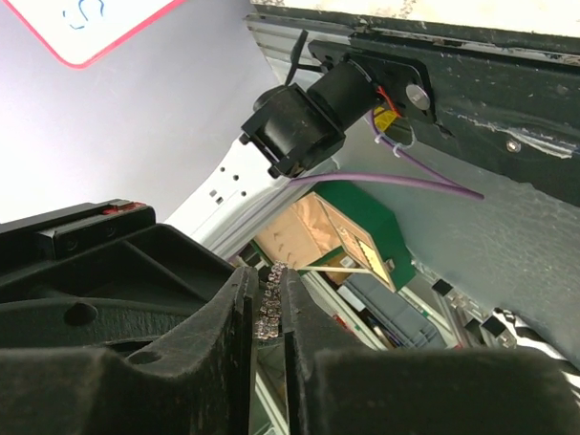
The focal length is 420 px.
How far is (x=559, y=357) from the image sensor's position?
0.570m

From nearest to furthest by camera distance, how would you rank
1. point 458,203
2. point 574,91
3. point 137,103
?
point 574,91 < point 458,203 < point 137,103

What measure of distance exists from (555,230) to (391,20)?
0.243m

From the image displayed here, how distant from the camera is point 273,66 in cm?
71.2

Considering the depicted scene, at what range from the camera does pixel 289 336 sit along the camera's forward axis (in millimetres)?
84

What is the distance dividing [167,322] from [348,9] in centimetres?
37.1

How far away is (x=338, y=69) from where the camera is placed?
17.50 inches

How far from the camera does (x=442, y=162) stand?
46.4cm

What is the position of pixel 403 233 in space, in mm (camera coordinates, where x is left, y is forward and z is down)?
(-213, 780, 30)

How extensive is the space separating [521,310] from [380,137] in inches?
12.42

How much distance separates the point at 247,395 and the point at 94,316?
60 mm

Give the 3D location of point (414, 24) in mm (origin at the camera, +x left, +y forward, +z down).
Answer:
(-103, 343, -160)

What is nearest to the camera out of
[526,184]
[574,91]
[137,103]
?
[574,91]

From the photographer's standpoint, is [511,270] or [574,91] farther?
[511,270]

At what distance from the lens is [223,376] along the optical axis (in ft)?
0.232

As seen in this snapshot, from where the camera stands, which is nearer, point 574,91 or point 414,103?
point 574,91

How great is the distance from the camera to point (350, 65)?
0.443 meters

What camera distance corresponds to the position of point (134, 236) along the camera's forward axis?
17.4 cm

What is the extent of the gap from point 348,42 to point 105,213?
0.361 meters

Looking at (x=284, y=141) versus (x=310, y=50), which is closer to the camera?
(x=284, y=141)

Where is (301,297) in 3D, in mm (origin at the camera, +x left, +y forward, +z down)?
(-3, 107, 21)

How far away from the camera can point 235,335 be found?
0.300 feet

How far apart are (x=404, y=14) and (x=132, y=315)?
324mm
